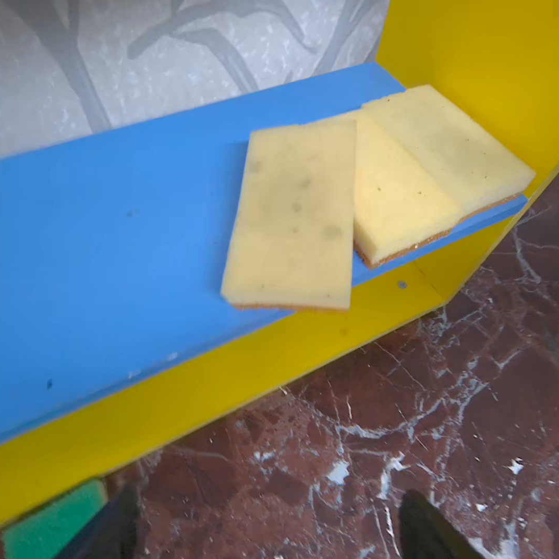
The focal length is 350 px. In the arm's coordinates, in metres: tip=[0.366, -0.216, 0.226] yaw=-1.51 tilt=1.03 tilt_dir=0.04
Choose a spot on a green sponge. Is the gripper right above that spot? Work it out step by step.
Green sponge: pixel (37, 537)
Where the gripper would land: (252, 539)
Offset right in the picture ≈ -0.156 m
Offset up in the picture ≈ 0.001 m
Picture right, in the arm's axes = (cos(yaw), sin(yaw)) = (cos(-1.51), sin(-1.51)) = (0.061, -0.998)
Picture up, in the arm's axes = (-sin(yaw), cos(yaw)) = (0.998, 0.061)
Move = offset right × picture right + offset up × picture up = -0.156 × (0.061, -0.998) + 0.001 × (0.998, 0.061) = (-0.009, 0.156) m
New position = tip + move = (0.366, -0.216) + (-0.009, 0.156) = (0.357, -0.060) m
Distance to move = √((-0.009)² + 0.156²) = 0.156 m
Lined up (within 0.02 m)? 0.156 ≥ 0.02, so no
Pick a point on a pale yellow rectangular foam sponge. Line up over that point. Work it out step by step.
Pale yellow rectangular foam sponge: pixel (288, 268)
Where the gripper would land: (252, 539)
Offset right in the picture ≈ 0.016 m
Offset up in the picture ≈ 0.114 m
Picture right, in the arm's axes = (cos(yaw), sin(yaw)) = (cos(-1.51), sin(-1.51)) = (0.061, -0.998)
Picture up, in the arm's axes = (-sin(yaw), cos(yaw)) = (0.998, 0.061)
Move = offset right × picture right + offset up × picture up = 0.016 × (0.061, -0.998) + 0.114 × (0.998, 0.061) = (0.115, -0.009) m
New position = tip + move = (0.366, -0.216) + (0.115, -0.009) = (0.481, -0.225) m
Distance to move = √(0.115² + (-0.009)²) = 0.115 m
Lined up before moving (within 0.02 m)? 0.115 ≥ 0.02, so no
